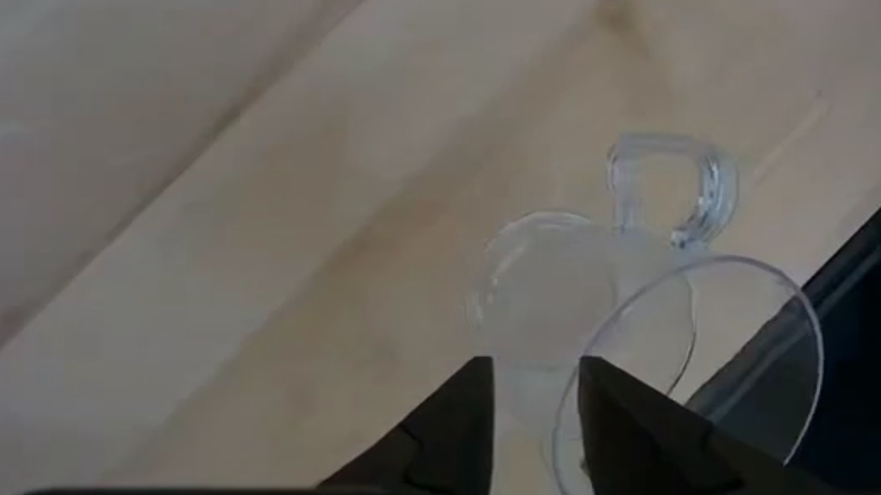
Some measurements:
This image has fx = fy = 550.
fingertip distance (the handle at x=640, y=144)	0.13 m.
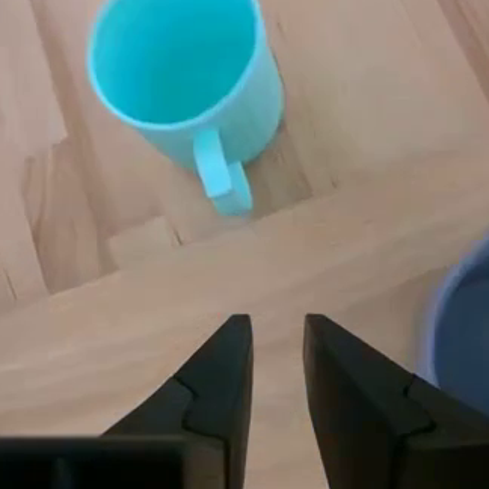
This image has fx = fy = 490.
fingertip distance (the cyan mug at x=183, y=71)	0.21 m.
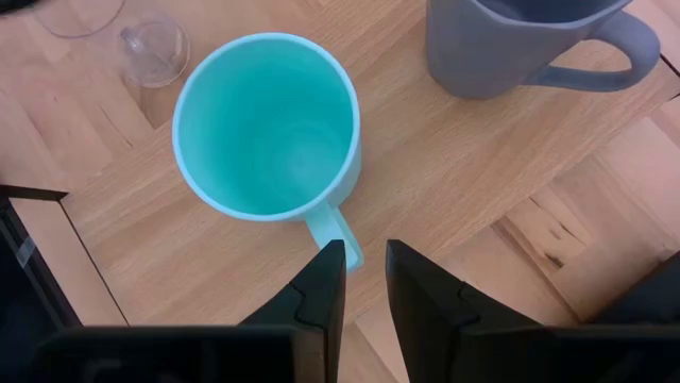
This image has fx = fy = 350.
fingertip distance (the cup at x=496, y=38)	0.11 m.
